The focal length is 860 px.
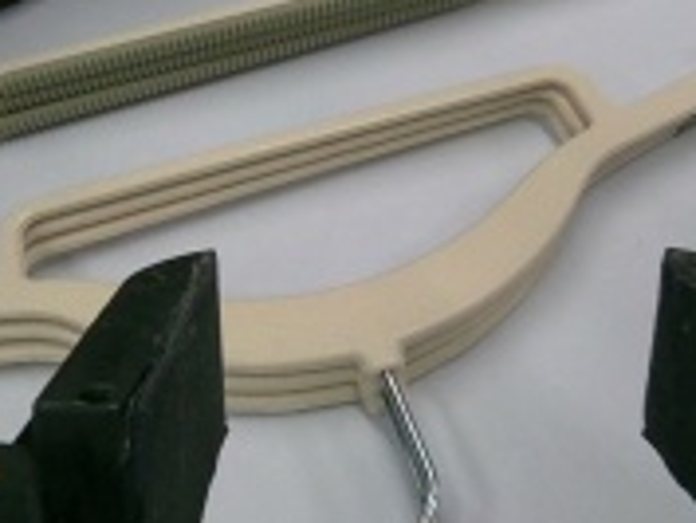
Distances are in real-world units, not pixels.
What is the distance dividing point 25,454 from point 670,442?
0.239 feet

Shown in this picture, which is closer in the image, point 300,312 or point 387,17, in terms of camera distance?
point 300,312

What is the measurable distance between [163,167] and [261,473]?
8.8 centimetres

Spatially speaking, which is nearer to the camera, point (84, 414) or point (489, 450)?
point (84, 414)

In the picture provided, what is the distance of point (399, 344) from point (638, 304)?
0.06 meters

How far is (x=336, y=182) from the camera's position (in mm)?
228

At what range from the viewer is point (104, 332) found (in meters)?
0.09

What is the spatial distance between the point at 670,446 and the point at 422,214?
0.12 m

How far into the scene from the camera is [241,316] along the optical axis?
0.20 m

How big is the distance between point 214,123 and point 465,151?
72mm

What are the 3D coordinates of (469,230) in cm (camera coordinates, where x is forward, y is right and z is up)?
(20.4, 2.9, 0.8)

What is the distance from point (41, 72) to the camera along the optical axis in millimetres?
243

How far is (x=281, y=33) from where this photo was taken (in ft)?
0.84

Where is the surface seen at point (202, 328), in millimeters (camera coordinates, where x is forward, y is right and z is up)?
(96, -16, -7)

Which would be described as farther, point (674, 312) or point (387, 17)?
point (387, 17)

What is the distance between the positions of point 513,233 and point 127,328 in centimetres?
13.2

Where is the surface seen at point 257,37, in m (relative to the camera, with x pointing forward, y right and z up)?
(0.254, -0.027, 0.066)

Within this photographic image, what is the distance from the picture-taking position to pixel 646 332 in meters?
0.19

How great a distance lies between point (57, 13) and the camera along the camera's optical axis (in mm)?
285

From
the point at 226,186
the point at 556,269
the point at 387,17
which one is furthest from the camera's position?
the point at 387,17

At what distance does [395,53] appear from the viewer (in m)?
0.26

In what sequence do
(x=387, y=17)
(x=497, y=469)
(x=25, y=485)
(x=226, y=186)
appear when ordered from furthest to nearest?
1. (x=387, y=17)
2. (x=226, y=186)
3. (x=497, y=469)
4. (x=25, y=485)

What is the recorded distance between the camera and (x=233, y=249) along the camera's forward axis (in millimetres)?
216
